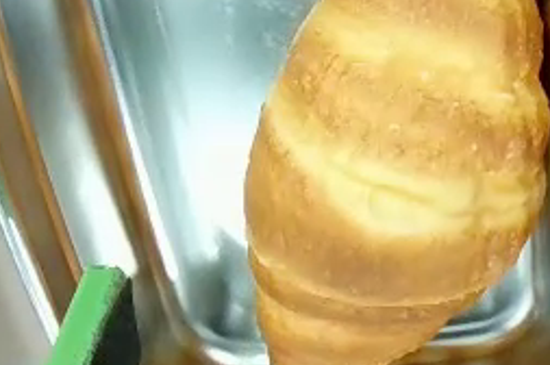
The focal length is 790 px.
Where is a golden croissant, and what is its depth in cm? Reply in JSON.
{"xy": [403, 122], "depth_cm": 15.4}
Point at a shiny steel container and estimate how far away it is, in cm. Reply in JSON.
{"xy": [29, 51], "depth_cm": 16.5}
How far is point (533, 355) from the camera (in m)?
0.20
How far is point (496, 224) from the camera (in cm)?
15.9
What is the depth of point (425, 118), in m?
0.15
